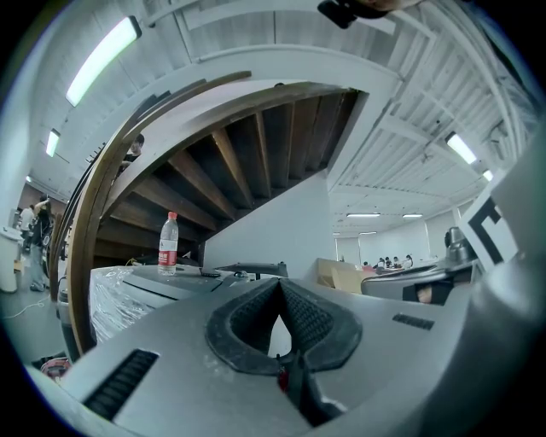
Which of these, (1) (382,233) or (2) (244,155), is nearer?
(2) (244,155)

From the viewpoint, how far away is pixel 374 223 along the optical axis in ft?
13.189

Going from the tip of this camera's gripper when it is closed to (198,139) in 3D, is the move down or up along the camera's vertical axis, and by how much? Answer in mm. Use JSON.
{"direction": "up", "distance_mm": 435}

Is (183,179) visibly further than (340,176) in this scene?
No

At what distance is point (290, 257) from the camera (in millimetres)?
1523

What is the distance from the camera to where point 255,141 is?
2.571 ft

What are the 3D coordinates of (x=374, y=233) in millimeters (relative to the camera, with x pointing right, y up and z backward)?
(4257, -694, -4669)

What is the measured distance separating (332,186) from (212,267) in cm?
219.5

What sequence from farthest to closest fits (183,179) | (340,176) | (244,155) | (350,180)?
(350,180) → (340,176) → (244,155) → (183,179)

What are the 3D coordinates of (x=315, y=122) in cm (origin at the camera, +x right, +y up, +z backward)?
(33.3, 78.5, -90.1)

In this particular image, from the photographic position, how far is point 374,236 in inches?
182.69

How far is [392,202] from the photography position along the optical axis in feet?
9.046

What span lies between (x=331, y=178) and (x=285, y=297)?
2.067 metres

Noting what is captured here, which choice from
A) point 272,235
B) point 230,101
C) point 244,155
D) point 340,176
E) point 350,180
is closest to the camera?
point 230,101

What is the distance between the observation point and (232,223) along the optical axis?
1575 mm

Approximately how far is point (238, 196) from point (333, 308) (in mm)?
1303

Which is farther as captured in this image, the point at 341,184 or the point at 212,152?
the point at 341,184

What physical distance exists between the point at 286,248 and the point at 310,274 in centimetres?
44.0

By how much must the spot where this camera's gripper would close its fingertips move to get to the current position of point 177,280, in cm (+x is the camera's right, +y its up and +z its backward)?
(-31.0, -14.2, -20.9)

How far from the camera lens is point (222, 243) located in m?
1.530

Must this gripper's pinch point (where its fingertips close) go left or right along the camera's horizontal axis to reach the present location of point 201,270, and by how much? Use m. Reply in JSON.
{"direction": "left", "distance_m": 0.317}

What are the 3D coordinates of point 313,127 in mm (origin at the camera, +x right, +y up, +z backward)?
(328, 763, -943)

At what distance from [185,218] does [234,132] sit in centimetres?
82.5

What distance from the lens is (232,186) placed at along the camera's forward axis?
1078 millimetres

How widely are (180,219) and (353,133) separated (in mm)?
1920

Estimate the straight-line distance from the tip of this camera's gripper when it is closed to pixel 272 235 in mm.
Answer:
1470

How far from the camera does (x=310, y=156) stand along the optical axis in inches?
57.43
